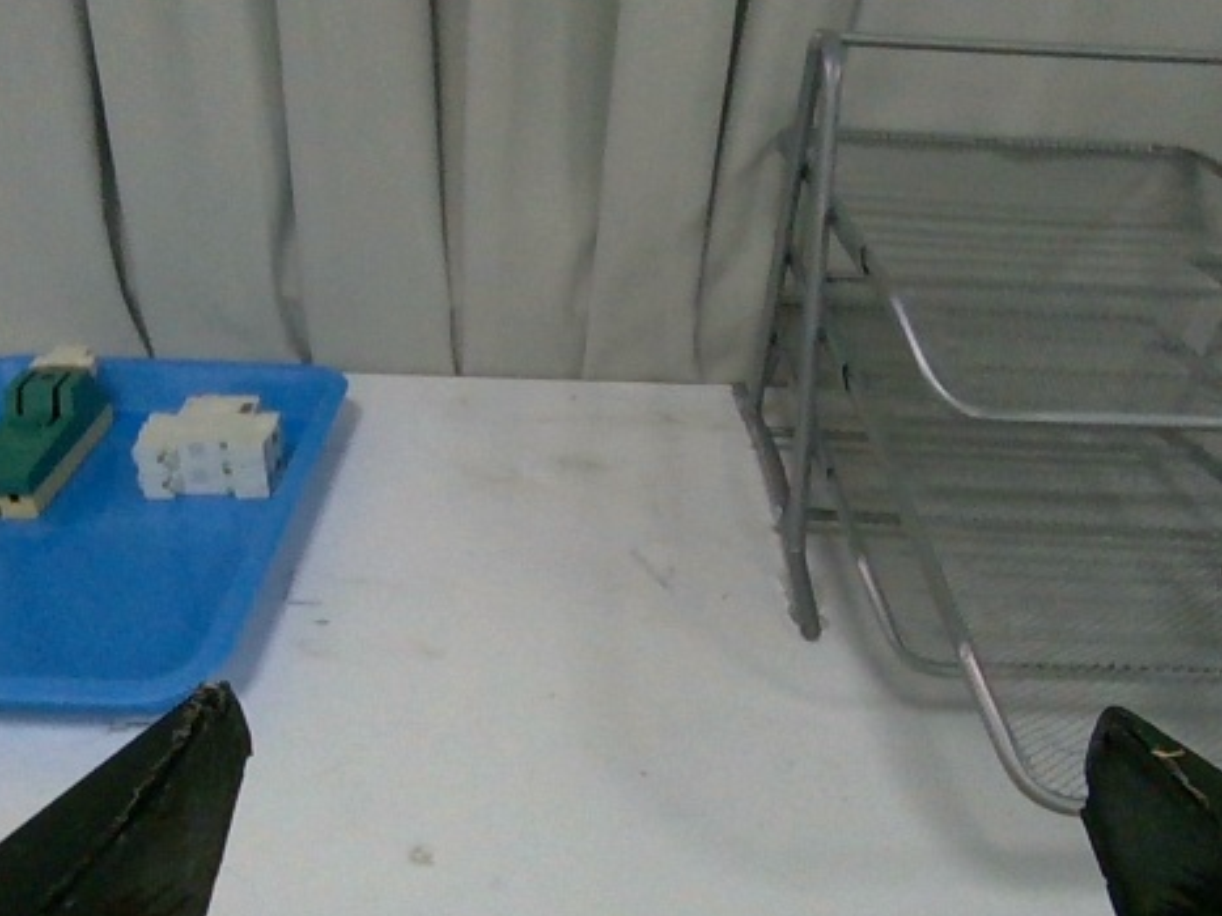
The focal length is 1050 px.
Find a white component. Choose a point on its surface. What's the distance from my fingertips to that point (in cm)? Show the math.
Where the fingertips would meet: at (645, 699), depth ≈ 10.2 cm
White component: at (210, 451), depth ≈ 61.8 cm
Ahead = object depth - fingertip depth = 61.8 - 10.2 = 51.6 cm
Right of the fingertips ≈ -21.2 cm
Down from the fingertips ≈ -3.8 cm
Straight-line distance = sqrt(ahead^2 + right^2 + down^2) = sqrt(51.6^2 + (-21.2)^2 + (-3.8)^2) = 55.9 cm
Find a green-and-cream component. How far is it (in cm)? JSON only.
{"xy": [35, 433], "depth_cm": 63.9}
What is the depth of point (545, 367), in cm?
75.5
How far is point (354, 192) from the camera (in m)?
0.67
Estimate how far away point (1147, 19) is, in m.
0.61
